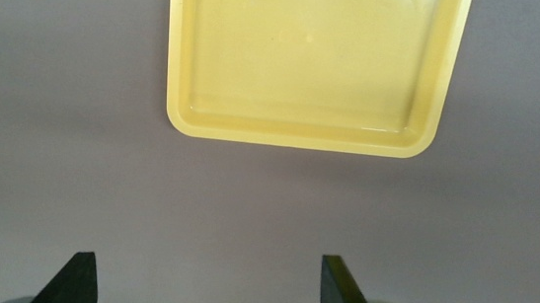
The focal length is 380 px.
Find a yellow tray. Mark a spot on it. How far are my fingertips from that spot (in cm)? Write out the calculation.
Where the fingertips would meet: at (212, 262), depth ≈ 16.4 cm
Yellow tray: at (178, 34), depth ≈ 44.7 cm
Forward = object depth - fingertip depth = 44.7 - 16.4 = 28.3 cm
Right of the fingertips ≈ -5.9 cm
Down from the fingertips ≈ -16.4 cm
Total distance = √(forward² + right² + down²) = √(28.3² + (-5.9)² + (-16.4)²) = 33.2 cm
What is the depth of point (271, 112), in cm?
49.7
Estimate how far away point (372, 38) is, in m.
0.462
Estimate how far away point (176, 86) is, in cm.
46.8
